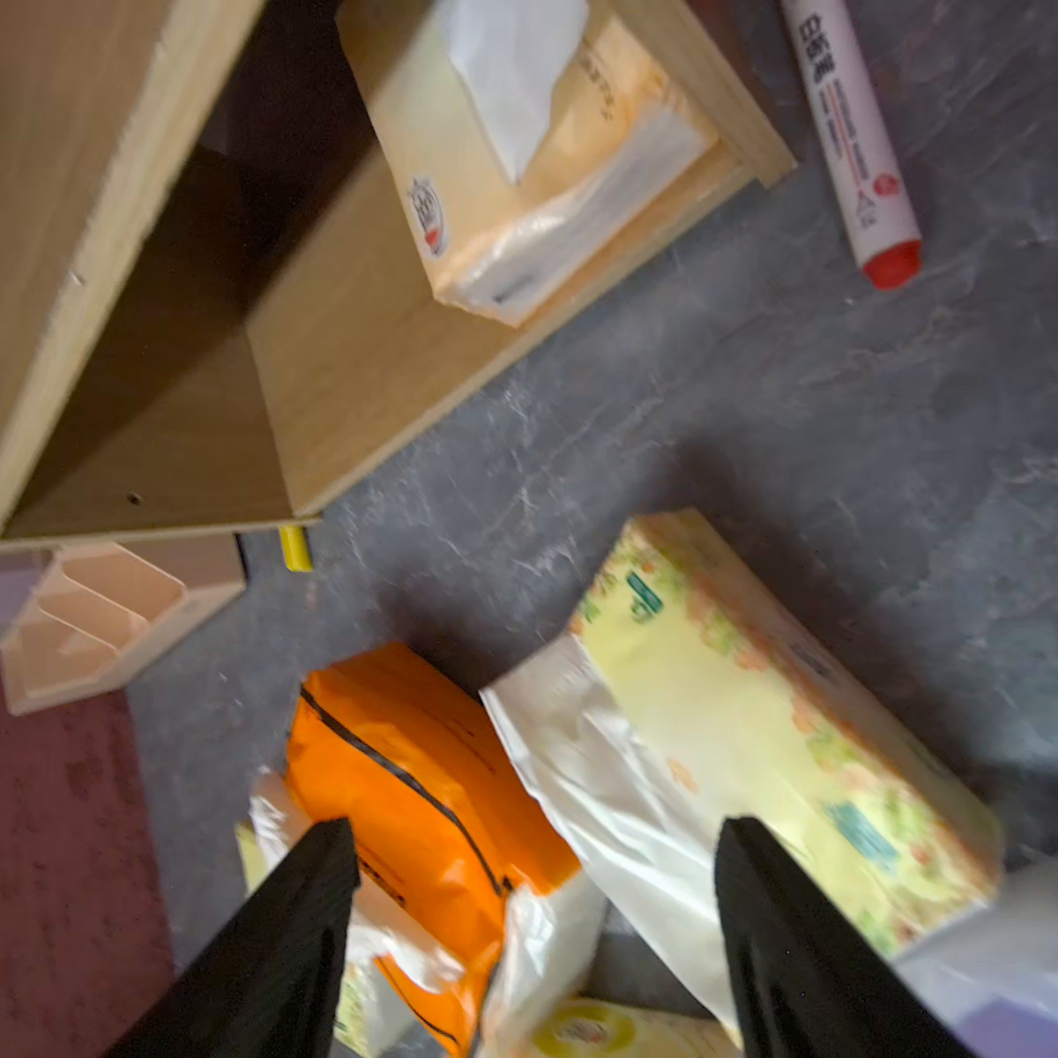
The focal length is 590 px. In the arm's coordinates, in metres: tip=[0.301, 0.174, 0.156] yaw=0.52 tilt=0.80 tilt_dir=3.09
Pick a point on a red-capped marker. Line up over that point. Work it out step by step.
Red-capped marker: at (854, 138)
Going straight down, the gripper lands at: (751, 695)
Offset right in the picture ≈ 0.014 m
Offset up in the picture ≈ 0.150 m
Picture right, in the arm's axes = (cos(yaw), sin(yaw)) = (cos(0.52), sin(0.52)) = (0.868, 0.497)
Picture up, in the arm's axes = (-sin(yaw), cos(yaw)) = (-0.497, 0.868)
Move = offset right × picture right + offset up × picture up = 0.014 × (0.868, 0.497) + 0.150 × (-0.497, 0.868) = (-0.062, 0.137) m
Goal = tip + move = (0.301, 0.174) + (-0.062, 0.137) = (0.239, 0.311) m
Length of the move = √((-0.062)² + 0.137²) = 0.150 m
Lined up to begin with (within 0.02 m)? 0.150 ≥ 0.02, so no
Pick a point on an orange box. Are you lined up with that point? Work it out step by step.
Orange box: at (422, 779)
Going straight down, the gripper lands at: (751, 695)
Offset right in the picture ≈ -0.126 m
Offset up in the picture ≈ -0.058 m
Picture right, in the arm's axes = (cos(yaw), sin(yaw)) = (cos(0.52), sin(0.52)) = (0.868, 0.497)
Picture up, in the arm's axes = (-sin(yaw), cos(yaw)) = (-0.497, 0.868)
Move = offset right × picture right + offset up × picture up = -0.126 × (0.868, 0.497) + (-0.058) × (-0.497, 0.868) = (-0.081, -0.113) m
Goal = tip + move = (0.301, 0.174) + (-0.081, -0.113) = (0.220, 0.061) m
Length of the move = √((-0.081)² + (-0.113)²) = 0.139 m
Lined up (within 0.02 m)? 0.139 ≥ 0.02, so no
